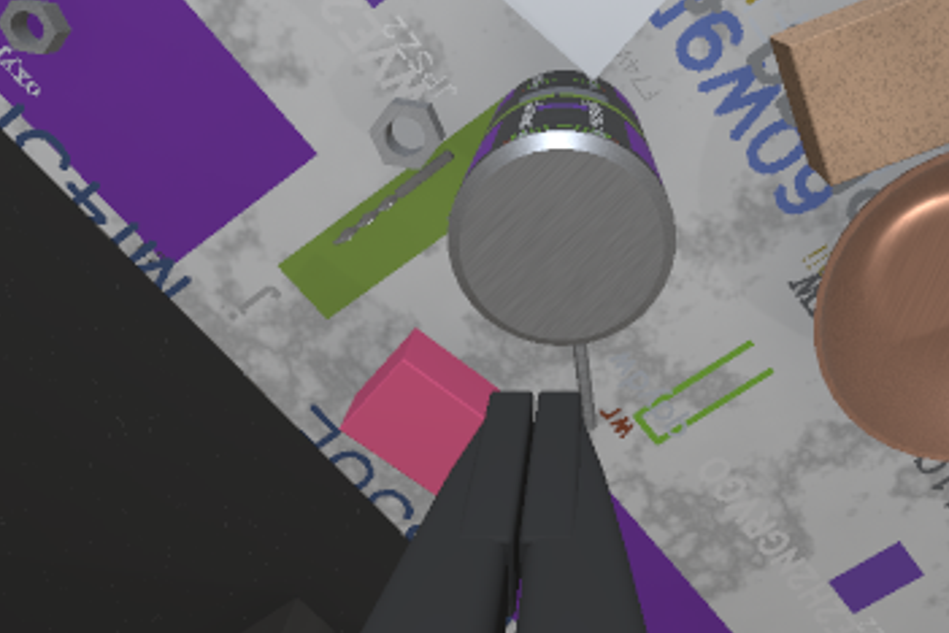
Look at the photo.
1. Q: fingertip offset to the box at column 936, row 58 in gripper frame (m)? Reply in plain English.
The arm brings its fingertips to the box at column 936, row 58 by translating the gripper 0.137 m right, 0.036 m up and 0.188 m forward.
2. Looking down from my wrist, is the drill bit at column 398, row 193 off to my left?
Yes
3. What is the distance that the fingertips are from the nut at column 387, row 142 (m)? Reply in plain English.
Measured from the fingertips, the nut at column 387, row 142 is 0.219 m away.
4. Where does the can sit relative to the end effector, in its frame, along all three axes (m)? Reply in plain English.
Your fingertips get to the can if you move the hand 0.001 m right, 0.004 m up and 0.096 m forward.
5. Where is the driver bit at column 585, row 385 left-right relative to the gripper fingers, and how far (m)? Reply in plain English.
The lateral offset of the driver bit at column 585, row 385 from the gripper fingertips is 0.005 m right.
6. Is the box at column 420, row 409 still farther away than 0.14 m along the line the tool tip is pointing?
Yes
